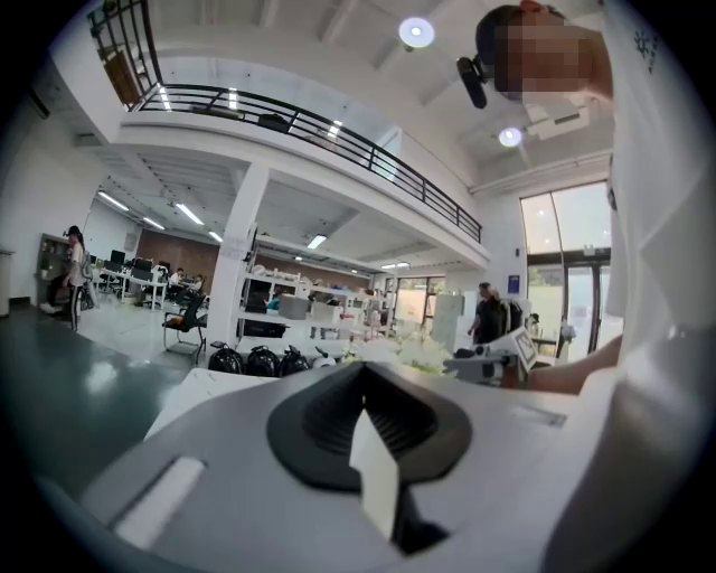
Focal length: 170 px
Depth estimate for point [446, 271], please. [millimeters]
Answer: 5190
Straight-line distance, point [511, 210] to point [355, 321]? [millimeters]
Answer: 5177
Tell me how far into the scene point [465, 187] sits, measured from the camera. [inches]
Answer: 167.7
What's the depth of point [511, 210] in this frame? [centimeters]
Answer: 361.6
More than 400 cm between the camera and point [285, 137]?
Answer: No.
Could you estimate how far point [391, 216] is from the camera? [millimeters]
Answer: 2408
